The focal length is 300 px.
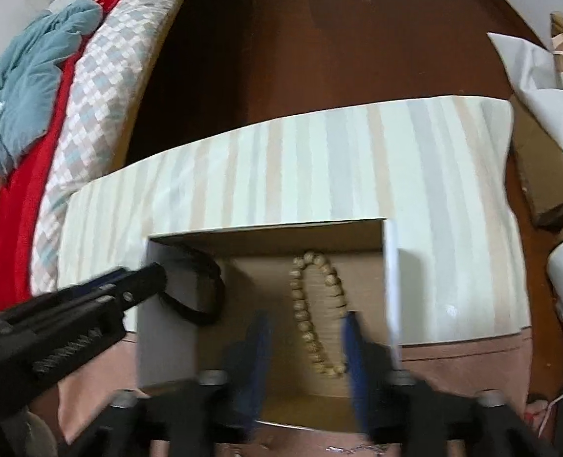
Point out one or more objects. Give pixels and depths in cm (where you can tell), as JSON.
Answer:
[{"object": "open cardboard box", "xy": [389, 283]}, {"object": "black watch strap", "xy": [196, 293], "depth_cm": 26.5}, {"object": "wooden bead necklace", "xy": [316, 312]}]

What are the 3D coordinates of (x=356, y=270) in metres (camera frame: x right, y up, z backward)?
(0.055, -0.031, -0.218)

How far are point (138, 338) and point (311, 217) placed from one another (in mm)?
169

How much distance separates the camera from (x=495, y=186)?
201 millimetres

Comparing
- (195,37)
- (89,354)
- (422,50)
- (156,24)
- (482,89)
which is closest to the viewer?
(89,354)

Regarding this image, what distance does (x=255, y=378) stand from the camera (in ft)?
0.266

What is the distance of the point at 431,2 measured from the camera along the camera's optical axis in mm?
797

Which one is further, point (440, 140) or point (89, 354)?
point (440, 140)

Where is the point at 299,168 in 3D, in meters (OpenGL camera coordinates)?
(0.015, 0.053, -0.265)

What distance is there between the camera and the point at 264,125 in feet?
0.967

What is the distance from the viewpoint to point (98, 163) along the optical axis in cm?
45.8

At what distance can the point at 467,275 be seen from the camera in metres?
0.188

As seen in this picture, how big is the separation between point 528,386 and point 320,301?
191 millimetres

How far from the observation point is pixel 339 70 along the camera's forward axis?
833 mm

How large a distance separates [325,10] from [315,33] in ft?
0.544

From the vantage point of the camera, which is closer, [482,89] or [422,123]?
[422,123]

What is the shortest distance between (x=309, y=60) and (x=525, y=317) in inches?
37.71

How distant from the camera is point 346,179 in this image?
0.246 m
